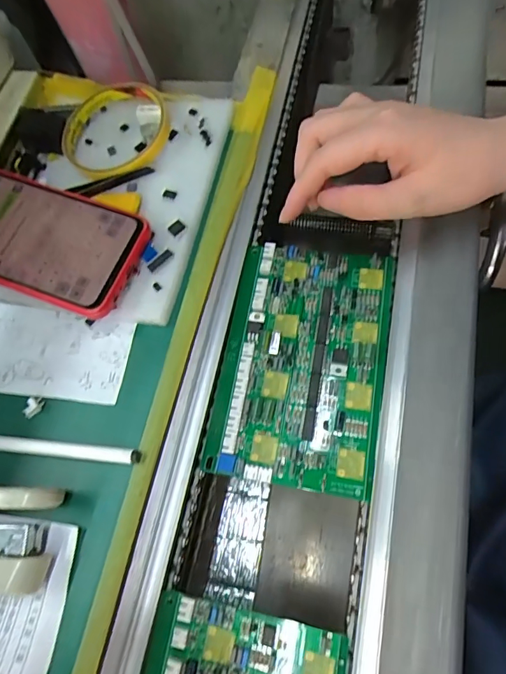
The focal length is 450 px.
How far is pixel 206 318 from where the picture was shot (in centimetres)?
29.1

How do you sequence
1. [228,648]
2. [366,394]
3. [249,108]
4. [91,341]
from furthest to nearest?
[249,108] > [91,341] > [366,394] > [228,648]

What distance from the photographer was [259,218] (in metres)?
0.33

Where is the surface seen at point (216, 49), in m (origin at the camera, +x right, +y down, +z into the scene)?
(-0.048, -0.376, 0.594)

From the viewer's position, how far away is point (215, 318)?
294mm

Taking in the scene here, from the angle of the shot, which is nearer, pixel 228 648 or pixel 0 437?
pixel 228 648

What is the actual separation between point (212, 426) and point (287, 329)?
0.08 m

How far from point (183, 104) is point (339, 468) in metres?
0.29

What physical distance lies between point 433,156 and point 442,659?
24.5cm

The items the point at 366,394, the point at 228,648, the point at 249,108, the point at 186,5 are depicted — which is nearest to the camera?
the point at 228,648

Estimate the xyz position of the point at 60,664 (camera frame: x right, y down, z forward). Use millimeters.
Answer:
(-96, 164, 228)

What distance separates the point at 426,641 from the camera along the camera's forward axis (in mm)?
214

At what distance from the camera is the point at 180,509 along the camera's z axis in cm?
25.7

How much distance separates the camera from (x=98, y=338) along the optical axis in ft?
0.98

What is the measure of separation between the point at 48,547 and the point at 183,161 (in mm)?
263

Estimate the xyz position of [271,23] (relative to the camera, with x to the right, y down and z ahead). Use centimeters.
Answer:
(1.6, -27.0, 39.1)

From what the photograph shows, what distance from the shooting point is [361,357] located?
0.904 feet

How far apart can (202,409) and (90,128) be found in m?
0.24

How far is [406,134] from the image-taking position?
0.757 ft

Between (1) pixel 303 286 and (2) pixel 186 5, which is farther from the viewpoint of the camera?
(2) pixel 186 5

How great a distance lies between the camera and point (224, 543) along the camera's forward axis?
34.0cm

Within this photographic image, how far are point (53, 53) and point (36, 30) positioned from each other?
0.099 ft

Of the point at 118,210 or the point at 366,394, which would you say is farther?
the point at 118,210
